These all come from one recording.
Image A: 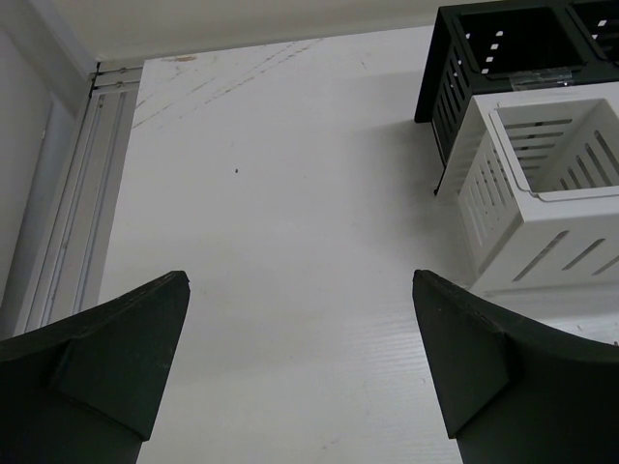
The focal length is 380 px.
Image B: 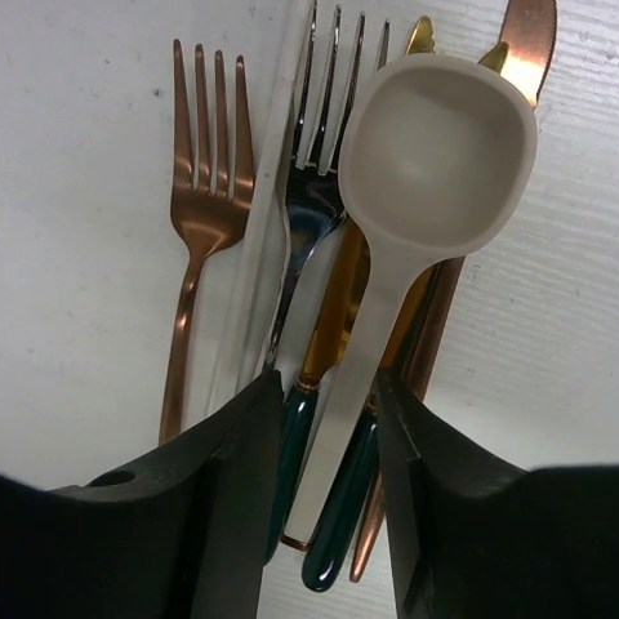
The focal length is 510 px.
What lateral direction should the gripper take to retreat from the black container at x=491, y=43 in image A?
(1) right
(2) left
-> 2
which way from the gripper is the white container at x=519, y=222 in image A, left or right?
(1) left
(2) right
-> 2
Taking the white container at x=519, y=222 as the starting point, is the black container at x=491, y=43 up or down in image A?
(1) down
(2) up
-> 2
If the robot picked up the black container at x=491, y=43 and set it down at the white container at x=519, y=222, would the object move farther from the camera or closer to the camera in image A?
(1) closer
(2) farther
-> 1
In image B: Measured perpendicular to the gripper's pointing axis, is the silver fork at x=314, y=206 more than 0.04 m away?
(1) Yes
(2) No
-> 2
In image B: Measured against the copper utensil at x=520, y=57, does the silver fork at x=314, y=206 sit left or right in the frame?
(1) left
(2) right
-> 1
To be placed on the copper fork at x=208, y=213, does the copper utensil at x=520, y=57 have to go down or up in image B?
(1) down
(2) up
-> 1
